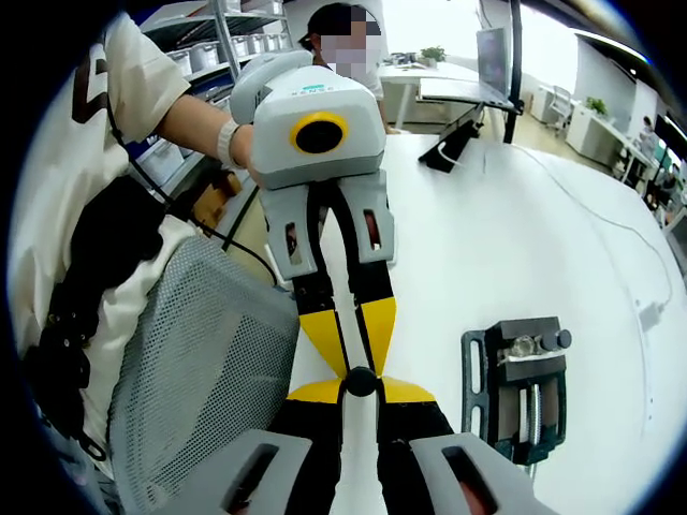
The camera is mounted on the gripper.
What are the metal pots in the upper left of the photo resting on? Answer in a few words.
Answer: On metal shelves
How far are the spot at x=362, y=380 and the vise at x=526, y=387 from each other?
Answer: roughly 7 inches
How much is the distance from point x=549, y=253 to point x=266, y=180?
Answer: roughly 15 inches
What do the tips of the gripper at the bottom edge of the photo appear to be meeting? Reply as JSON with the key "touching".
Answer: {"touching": "the yellow tips of another gripper"}
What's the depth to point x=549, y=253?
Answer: roughly 10 inches
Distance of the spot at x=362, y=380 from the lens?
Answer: roughly 5 inches
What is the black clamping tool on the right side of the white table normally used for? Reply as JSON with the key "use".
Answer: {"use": "holding a workpiece firmly in place"}
